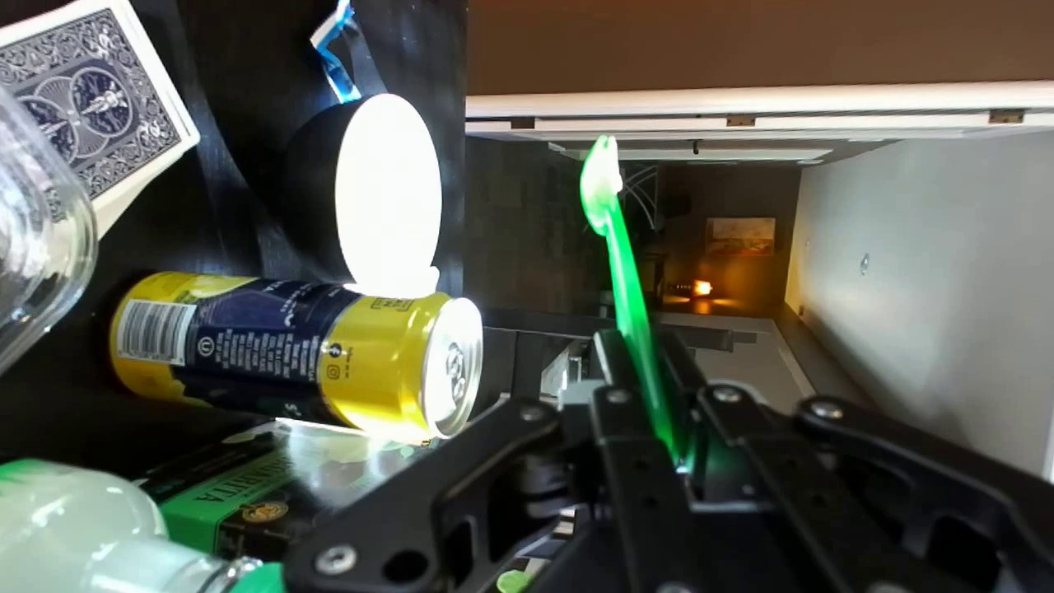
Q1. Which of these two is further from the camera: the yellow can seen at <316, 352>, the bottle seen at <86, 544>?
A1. the yellow can

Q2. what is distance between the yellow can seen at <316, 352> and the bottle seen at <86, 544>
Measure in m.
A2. 0.094 meters

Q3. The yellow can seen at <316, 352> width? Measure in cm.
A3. 5.3 centimeters

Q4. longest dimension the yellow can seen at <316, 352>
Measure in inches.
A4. 5.9 inches

